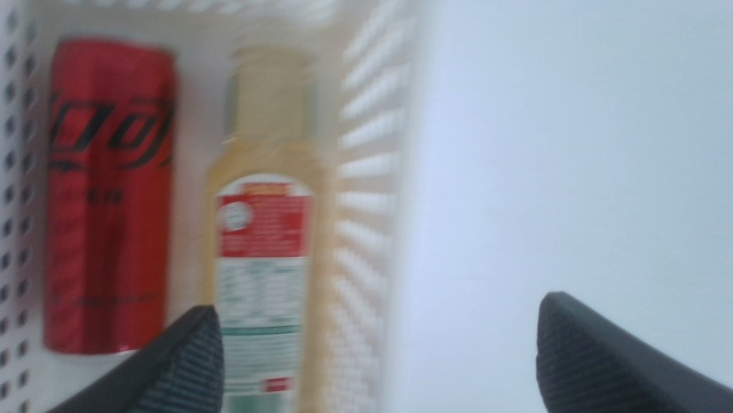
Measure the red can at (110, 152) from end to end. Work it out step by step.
Actual size ≈ 13.6 cm
Endpoints: (102, 352), (115, 40)
Size in the image = √((115 − 102)² + (352 − 40)²) = 312 px
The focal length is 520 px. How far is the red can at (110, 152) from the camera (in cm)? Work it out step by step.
Distance from the camera = focal length × actual size / size in the image = 520 × 13.6 / 312 = 22.7 cm
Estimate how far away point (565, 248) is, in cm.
31.7
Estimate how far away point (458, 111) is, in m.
0.310
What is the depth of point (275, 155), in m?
0.239
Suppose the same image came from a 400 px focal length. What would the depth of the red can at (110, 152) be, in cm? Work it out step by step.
Distance from the camera = focal length × actual size / size in the image = 400 × 13.6 / 312 = 17.4 cm
